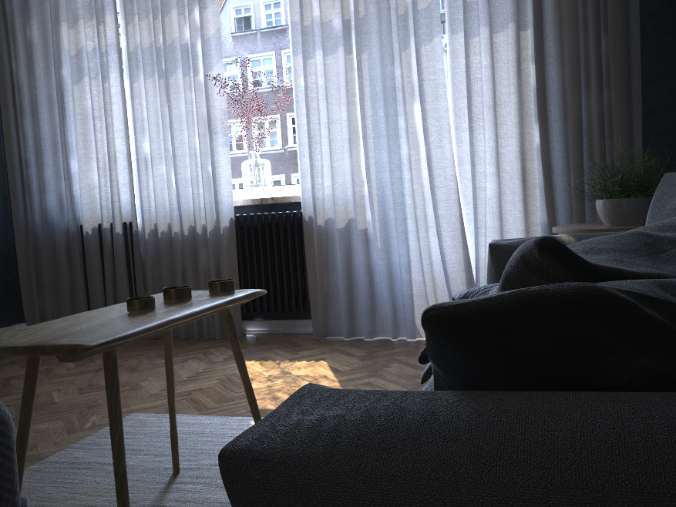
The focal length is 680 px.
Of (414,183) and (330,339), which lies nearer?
(414,183)

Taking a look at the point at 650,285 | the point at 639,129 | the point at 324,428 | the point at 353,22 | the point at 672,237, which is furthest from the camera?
the point at 353,22

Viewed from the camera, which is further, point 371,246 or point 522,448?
point 371,246

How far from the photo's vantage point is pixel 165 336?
1896mm

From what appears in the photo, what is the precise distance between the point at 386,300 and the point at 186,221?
132 cm

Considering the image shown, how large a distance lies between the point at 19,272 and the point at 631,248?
444 cm

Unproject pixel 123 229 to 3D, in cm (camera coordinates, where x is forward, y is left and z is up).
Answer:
(435, 135, 15)

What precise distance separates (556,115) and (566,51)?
316 millimetres

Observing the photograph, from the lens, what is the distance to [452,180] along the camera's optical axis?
363 centimetres

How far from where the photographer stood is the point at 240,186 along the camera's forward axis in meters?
4.48

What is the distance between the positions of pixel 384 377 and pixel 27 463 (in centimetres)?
142

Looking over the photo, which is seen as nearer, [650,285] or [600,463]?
[600,463]

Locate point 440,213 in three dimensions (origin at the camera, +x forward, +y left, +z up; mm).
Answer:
(3617, -544, 211)

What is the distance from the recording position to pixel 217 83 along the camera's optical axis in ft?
13.2

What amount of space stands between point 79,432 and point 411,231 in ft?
6.46

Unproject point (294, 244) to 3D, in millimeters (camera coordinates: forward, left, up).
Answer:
(4004, 252, 52)

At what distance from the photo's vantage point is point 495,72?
3506 millimetres

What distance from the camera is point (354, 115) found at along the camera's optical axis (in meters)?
3.75

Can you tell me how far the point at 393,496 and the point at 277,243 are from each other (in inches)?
142

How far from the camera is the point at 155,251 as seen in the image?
427cm

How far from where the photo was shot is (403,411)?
54cm

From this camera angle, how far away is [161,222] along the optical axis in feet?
13.8

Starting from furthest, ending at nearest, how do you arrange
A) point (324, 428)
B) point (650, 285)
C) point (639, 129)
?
point (639, 129)
point (650, 285)
point (324, 428)
